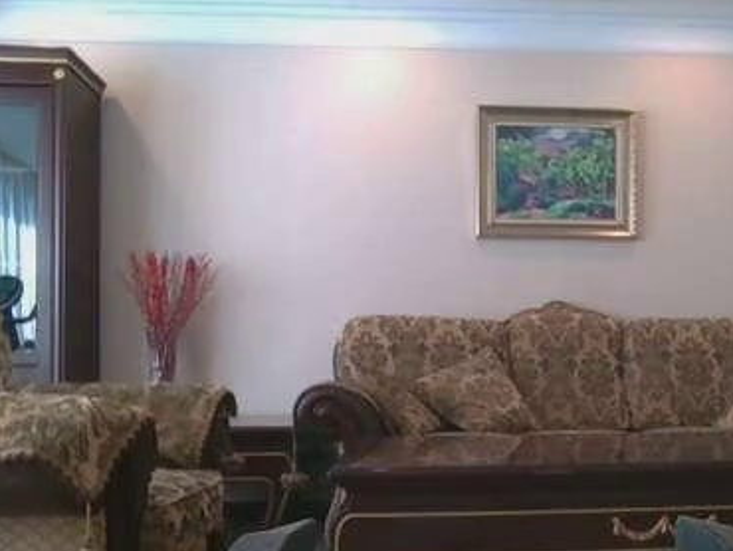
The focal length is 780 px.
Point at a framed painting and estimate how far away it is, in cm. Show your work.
Position in the image: (555, 171)
Opposite edges: (480, 172), (640, 172)
Size in the image = 640 - 480 = 160 px
Real size: about 80.8 cm
Depth = focal length * real size / size in the image = 780 * 80.8 / 160 = 393.9 cm
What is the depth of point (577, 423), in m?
3.502
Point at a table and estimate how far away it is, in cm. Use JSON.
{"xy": [694, 494], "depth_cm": 175.2}
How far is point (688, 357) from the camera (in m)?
3.580
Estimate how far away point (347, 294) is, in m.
3.805
